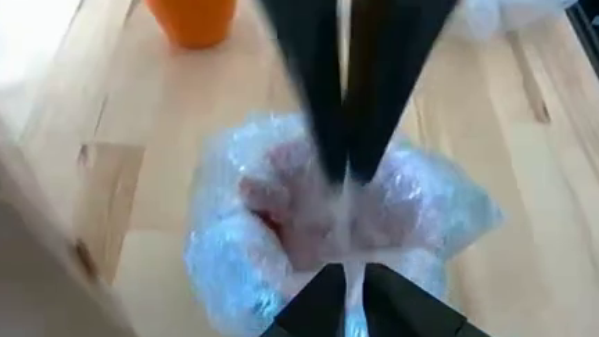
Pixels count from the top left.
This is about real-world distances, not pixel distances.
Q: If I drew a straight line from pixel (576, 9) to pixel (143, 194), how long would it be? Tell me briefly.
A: As the crow flies, pixel (576, 9) to pixel (143, 194) is 46.9 centimeters.
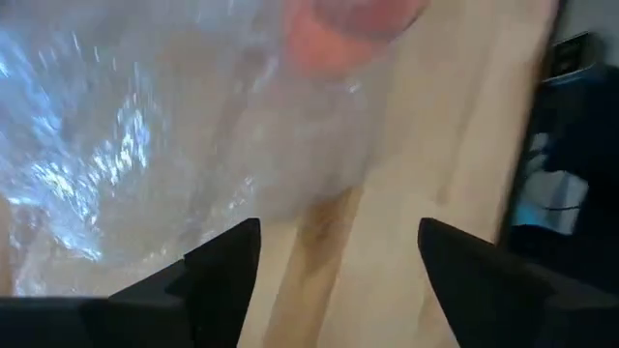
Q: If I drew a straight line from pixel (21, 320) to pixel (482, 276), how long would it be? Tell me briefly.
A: As the crow flies, pixel (21, 320) to pixel (482, 276) is 8.2 centimeters.
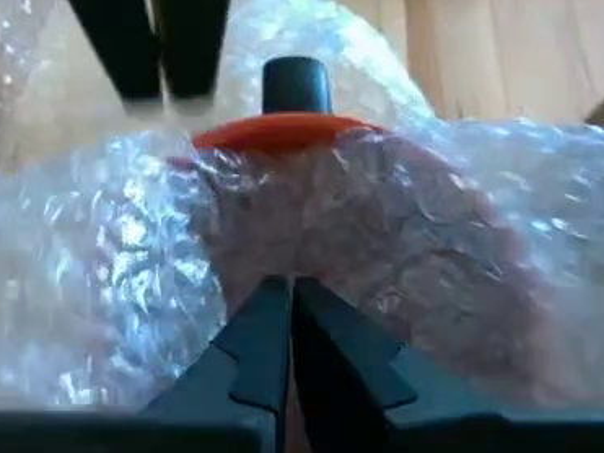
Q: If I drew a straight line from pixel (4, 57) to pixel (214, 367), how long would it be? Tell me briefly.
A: As the crow flies, pixel (4, 57) to pixel (214, 367) is 18.2 centimeters.
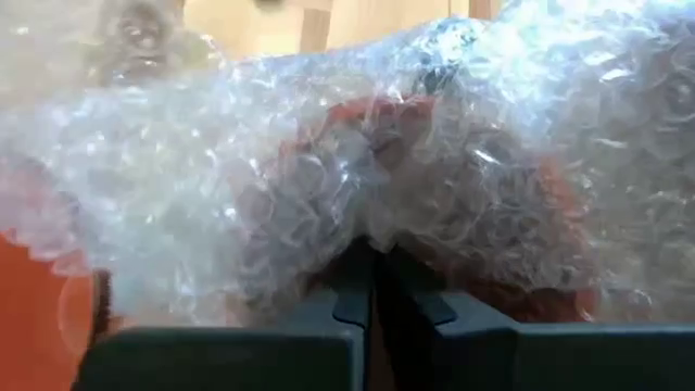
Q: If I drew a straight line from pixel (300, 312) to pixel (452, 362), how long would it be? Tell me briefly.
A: As the crow flies, pixel (300, 312) to pixel (452, 362) is 2.6 centimeters.
